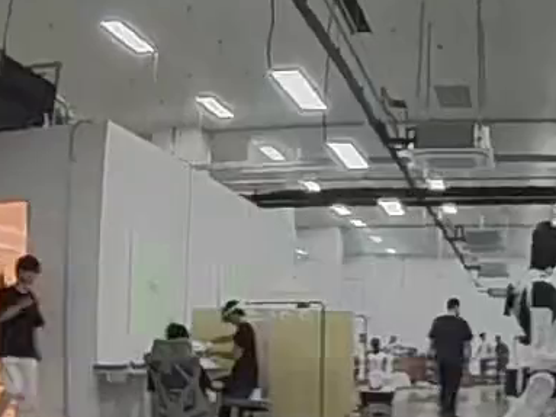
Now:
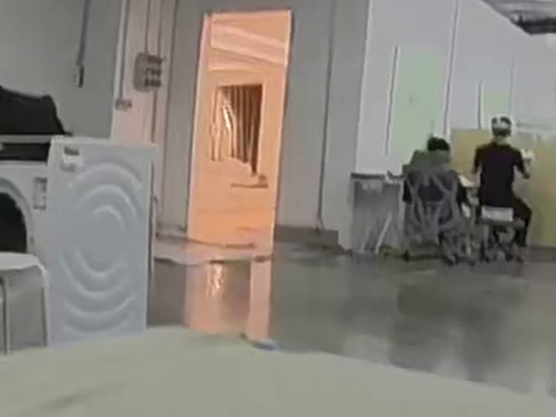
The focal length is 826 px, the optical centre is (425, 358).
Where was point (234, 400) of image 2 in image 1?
out of view
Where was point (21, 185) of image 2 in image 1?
out of view
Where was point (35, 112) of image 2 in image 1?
out of view
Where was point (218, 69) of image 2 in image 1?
out of view
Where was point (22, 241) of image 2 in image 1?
out of view
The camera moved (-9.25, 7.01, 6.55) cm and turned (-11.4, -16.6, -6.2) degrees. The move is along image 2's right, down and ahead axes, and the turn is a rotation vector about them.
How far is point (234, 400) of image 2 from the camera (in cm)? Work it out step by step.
In image 1: out of view, so can't triangulate
Depth ≈ 106.4 cm
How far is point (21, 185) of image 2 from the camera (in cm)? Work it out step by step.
In image 1: out of view, so can't triangulate
Depth ≈ 267.6 cm
